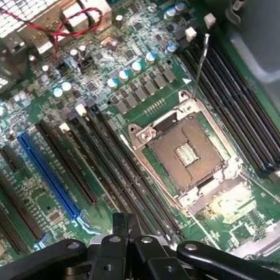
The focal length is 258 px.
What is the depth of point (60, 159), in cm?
23.0
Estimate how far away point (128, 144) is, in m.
0.239
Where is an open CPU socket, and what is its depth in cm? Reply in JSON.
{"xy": [187, 152], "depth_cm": 23.8}
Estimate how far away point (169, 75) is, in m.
0.230
